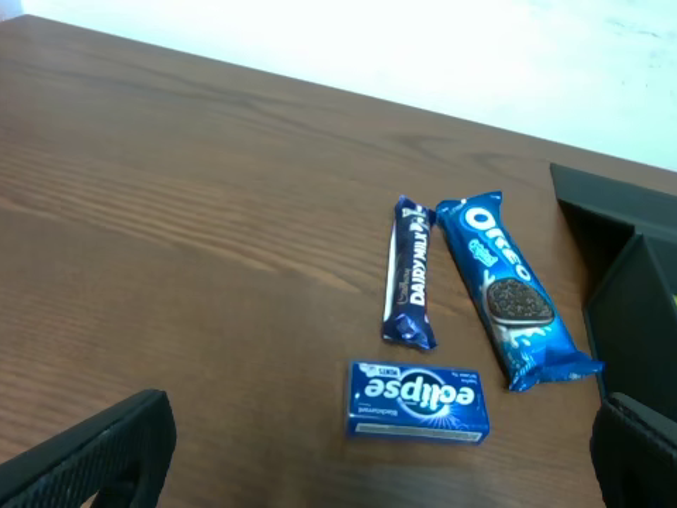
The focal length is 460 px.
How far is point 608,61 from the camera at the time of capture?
51.8cm

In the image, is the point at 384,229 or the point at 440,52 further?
the point at 440,52

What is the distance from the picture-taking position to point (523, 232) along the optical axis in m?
0.413

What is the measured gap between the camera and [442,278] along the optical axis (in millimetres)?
351

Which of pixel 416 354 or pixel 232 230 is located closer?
pixel 416 354

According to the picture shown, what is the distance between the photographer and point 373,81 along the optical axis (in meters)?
0.590

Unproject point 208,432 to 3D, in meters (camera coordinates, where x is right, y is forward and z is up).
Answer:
(-0.067, 0.242, -0.092)

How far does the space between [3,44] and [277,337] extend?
520mm

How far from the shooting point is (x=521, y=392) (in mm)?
281

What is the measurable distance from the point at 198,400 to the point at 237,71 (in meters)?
0.463

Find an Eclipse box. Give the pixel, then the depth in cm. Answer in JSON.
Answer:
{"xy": [419, 401], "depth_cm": 24.3}

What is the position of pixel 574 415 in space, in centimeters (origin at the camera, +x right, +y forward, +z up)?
(14.7, 27.2, -10.1)

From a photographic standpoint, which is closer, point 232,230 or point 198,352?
point 198,352

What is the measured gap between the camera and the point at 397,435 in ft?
0.793

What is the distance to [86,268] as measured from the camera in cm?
31.6

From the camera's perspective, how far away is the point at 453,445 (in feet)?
0.822

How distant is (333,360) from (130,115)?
0.344 meters

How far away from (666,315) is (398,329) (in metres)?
0.157
